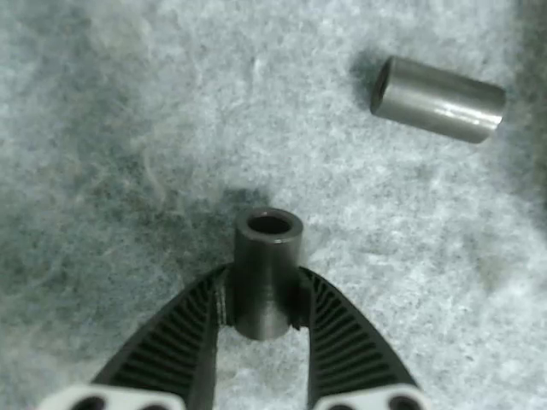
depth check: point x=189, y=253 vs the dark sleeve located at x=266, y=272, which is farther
point x=189, y=253
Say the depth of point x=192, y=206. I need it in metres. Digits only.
0.119
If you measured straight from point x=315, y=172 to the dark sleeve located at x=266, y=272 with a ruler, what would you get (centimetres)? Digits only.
3.8
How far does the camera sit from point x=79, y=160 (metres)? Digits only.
0.118
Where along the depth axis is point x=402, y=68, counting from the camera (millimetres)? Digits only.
108
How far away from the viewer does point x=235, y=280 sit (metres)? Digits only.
0.107
